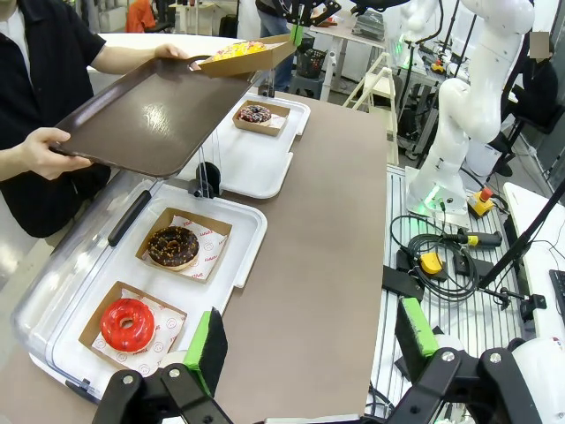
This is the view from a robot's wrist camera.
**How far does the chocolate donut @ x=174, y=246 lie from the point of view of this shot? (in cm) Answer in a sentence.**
Relative to the camera, the chocolate donut @ x=174, y=246 sits at a depth of 55.4 cm.

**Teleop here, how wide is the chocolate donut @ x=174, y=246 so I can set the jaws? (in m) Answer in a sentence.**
Edge to edge, the chocolate donut @ x=174, y=246 spans 0.096 m.

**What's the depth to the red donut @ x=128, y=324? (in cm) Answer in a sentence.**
From where the picture was taken, the red donut @ x=128, y=324 is about 44.4 cm away.

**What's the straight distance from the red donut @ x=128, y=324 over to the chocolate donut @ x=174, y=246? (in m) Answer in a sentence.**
Measured point to point, the red donut @ x=128, y=324 and the chocolate donut @ x=174, y=246 are 0.166 m apart.

